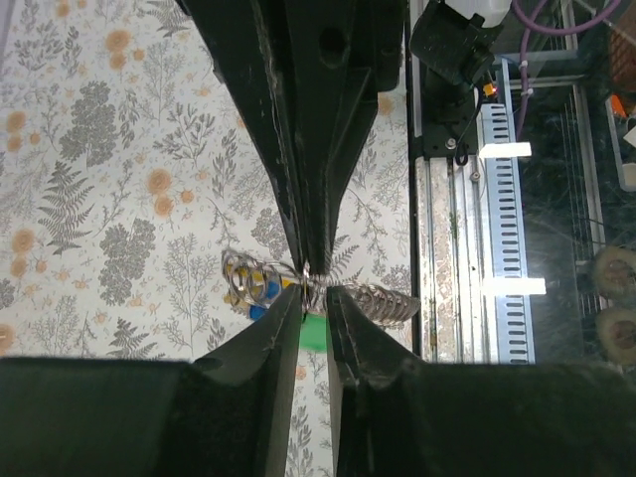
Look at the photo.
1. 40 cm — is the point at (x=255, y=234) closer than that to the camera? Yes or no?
No.
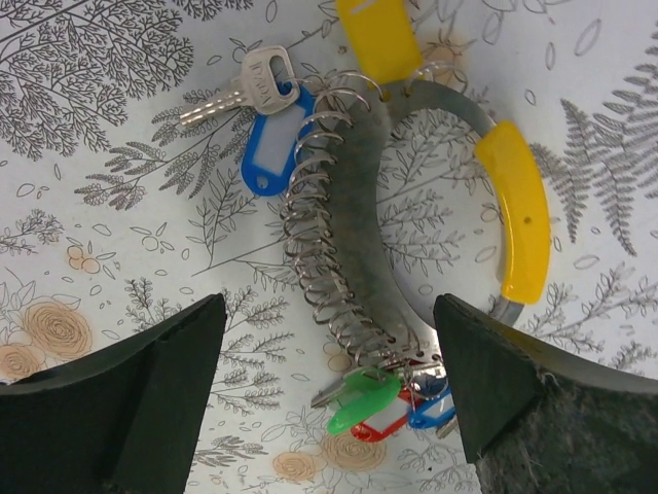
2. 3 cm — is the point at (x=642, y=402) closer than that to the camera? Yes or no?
No.
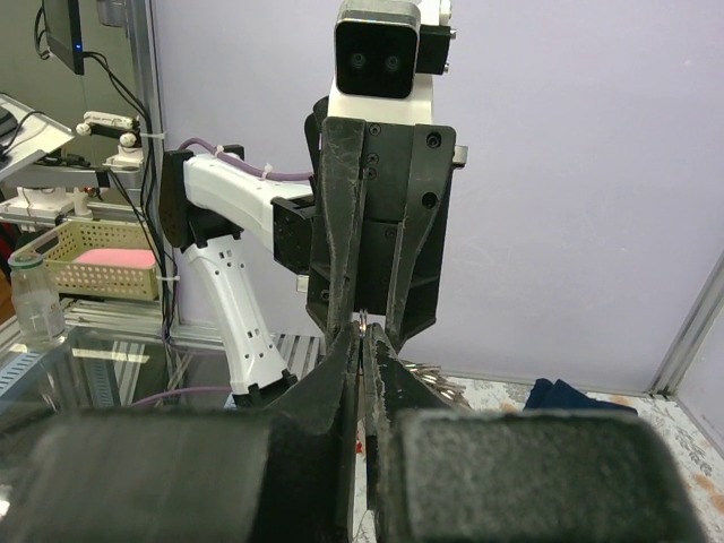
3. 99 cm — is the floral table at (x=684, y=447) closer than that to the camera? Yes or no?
Yes.
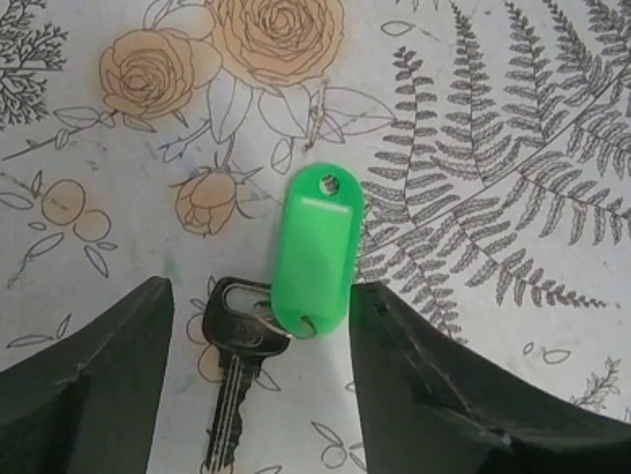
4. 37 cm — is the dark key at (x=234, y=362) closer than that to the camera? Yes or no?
Yes.
